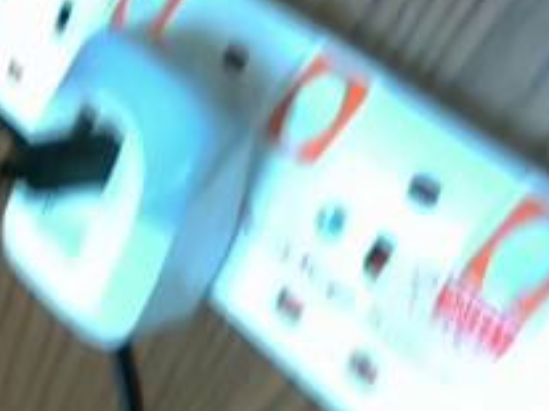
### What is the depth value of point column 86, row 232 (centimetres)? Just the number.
19.1

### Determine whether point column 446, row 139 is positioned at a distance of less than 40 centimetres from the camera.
yes

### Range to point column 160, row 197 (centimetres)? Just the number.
18.0

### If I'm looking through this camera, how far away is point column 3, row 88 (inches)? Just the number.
9.8

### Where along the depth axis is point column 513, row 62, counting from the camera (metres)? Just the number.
0.200

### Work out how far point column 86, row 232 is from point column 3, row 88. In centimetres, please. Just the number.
8.0

